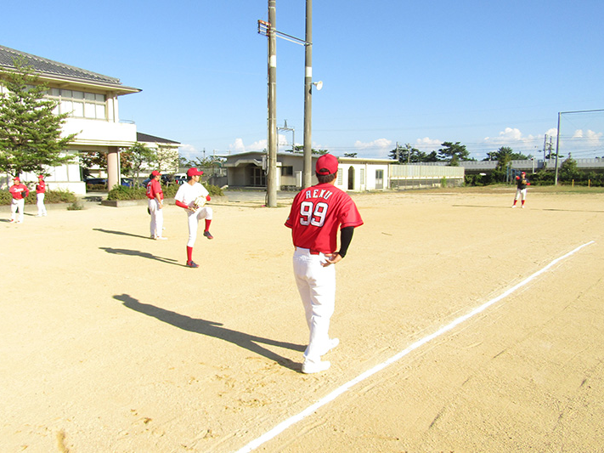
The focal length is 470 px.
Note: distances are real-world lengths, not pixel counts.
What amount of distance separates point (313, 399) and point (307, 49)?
848 inches

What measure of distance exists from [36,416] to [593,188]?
58.3 meters

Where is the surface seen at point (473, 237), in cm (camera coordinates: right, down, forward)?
(472, 30, 1289)

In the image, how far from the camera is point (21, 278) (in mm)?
7773

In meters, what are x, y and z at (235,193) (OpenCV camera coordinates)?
(-5.87, -2.93, 41.05)

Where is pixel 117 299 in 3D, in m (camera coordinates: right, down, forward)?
(-2.62, 1.04, 6.56)

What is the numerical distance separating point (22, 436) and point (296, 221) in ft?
8.59

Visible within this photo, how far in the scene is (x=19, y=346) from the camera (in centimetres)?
480

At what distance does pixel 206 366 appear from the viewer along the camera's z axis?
14.1ft

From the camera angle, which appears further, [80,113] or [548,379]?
[80,113]

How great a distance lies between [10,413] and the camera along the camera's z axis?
346 cm

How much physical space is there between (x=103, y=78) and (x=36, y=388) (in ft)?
101

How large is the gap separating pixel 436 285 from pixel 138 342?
4573 mm

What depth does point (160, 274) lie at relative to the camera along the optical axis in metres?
8.19

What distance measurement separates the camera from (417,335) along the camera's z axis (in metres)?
5.12

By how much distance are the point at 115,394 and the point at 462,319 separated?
3.96m

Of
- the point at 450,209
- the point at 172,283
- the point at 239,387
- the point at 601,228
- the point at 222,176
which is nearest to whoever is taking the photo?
the point at 239,387

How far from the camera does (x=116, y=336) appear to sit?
508cm

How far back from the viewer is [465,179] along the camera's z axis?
68534 millimetres

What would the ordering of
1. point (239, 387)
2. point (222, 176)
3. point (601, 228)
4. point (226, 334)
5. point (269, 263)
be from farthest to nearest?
point (222, 176) > point (601, 228) > point (269, 263) > point (226, 334) > point (239, 387)

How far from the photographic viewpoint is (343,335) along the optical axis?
5.14m

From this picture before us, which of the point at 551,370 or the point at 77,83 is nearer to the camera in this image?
the point at 551,370

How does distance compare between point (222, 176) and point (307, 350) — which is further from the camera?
point (222, 176)
